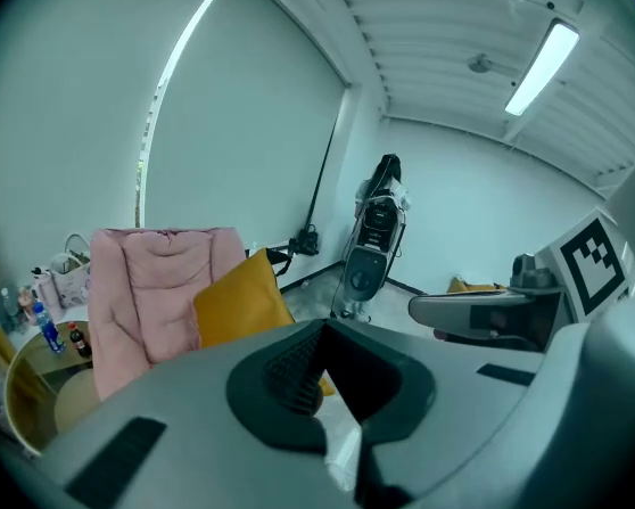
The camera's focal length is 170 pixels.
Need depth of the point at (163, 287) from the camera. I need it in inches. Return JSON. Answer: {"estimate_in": 22.3}
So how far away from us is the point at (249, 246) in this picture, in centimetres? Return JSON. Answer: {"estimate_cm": 146.3}
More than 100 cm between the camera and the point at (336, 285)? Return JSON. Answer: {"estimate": true}
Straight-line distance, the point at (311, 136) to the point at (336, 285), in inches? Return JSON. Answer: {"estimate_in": 72.7}
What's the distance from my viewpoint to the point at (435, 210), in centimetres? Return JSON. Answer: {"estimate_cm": 229.0}
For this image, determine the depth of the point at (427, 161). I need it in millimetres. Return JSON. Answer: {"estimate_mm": 2186}
